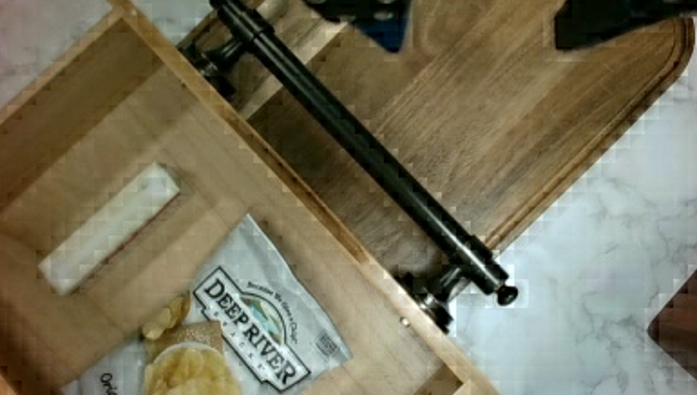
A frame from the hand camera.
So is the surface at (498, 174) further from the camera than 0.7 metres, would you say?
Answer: No
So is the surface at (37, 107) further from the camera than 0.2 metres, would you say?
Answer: Yes
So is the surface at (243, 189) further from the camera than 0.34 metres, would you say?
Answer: Yes
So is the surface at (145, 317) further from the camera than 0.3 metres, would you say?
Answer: Yes
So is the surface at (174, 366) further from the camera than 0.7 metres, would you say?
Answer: No
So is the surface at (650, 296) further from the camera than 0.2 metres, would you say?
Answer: Yes
